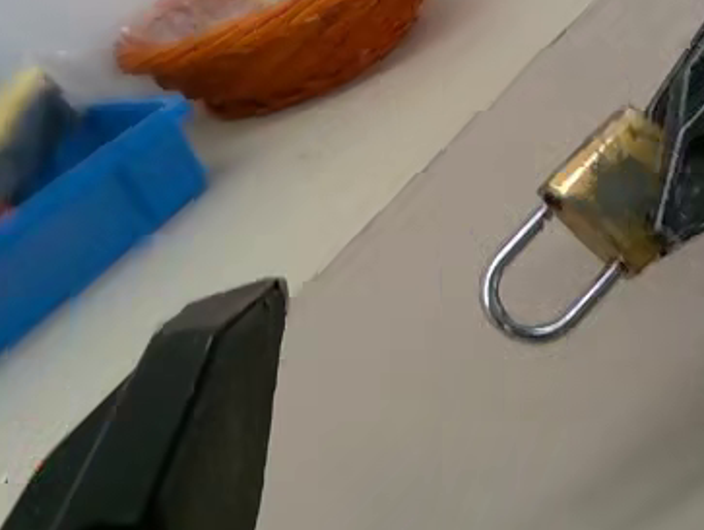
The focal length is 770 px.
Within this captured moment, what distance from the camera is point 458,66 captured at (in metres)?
0.47

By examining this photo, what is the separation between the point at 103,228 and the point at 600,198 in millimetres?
361

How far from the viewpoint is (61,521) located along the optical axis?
0.06 meters

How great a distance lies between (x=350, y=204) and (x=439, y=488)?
192 millimetres

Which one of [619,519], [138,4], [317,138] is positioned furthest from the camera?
[138,4]

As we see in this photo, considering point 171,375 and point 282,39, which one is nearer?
point 171,375

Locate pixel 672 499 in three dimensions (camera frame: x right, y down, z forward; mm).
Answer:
(80, 59, 183)

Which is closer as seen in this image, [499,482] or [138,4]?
[499,482]

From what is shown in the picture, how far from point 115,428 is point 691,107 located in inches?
3.71

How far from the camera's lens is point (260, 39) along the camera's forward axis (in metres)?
0.48

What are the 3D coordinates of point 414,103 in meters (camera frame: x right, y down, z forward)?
(0.037, -0.095, 0.450)

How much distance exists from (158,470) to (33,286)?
0.39 metres

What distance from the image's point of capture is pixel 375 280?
32.1cm

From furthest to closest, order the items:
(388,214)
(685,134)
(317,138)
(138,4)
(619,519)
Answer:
(138,4)
(317,138)
(388,214)
(619,519)
(685,134)

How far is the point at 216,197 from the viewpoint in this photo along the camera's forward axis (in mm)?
465

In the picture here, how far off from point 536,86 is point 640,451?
0.827ft

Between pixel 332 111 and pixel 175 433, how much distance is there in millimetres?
441

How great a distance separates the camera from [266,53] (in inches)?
19.30

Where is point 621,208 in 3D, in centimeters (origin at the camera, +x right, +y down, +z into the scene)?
(4.6, -1.0, 12.6)

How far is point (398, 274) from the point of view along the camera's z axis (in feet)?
1.04

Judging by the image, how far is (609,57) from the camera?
392 mm

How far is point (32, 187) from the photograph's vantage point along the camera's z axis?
511 millimetres

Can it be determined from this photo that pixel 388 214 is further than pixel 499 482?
Yes
